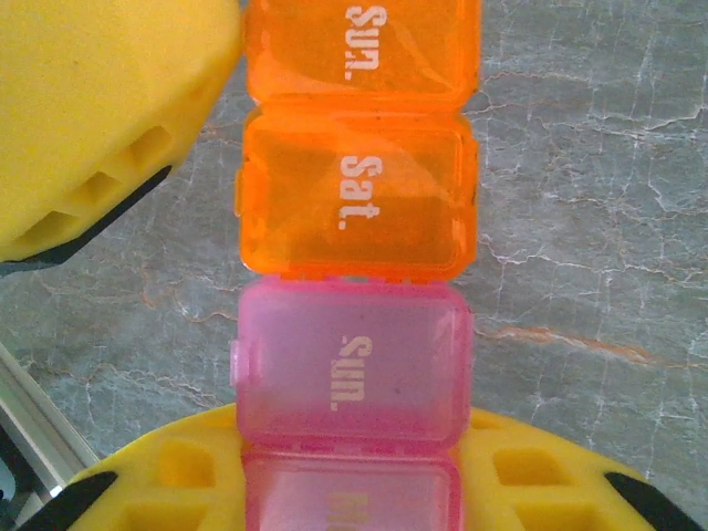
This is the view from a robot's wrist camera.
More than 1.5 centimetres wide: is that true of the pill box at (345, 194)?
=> yep
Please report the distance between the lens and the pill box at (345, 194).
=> 72 millimetres
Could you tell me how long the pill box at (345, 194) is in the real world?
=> 40 millimetres
